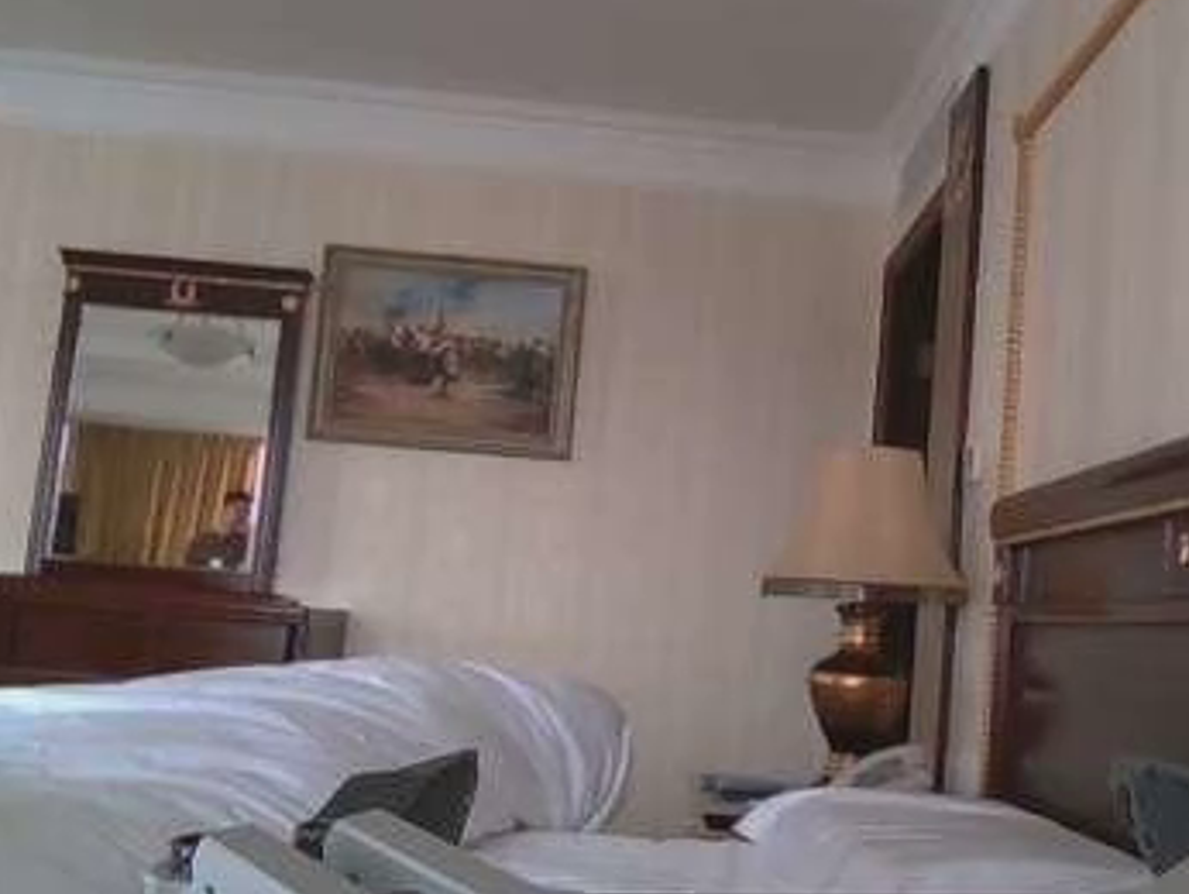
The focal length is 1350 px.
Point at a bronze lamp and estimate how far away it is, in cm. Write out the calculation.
Location: (867, 548)
Endpoints: (821, 462), (906, 709)
Size in pixels = √((906 − 821)² + (709 − 462)²) = 261 px
Real size ≈ 53.1 cm
Distance from the camera = focal length × real size / size in pixels = 1350 × 53.1 / 261 = 274.7 cm
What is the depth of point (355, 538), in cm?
392.5
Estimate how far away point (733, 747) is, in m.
3.928
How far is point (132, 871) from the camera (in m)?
1.123
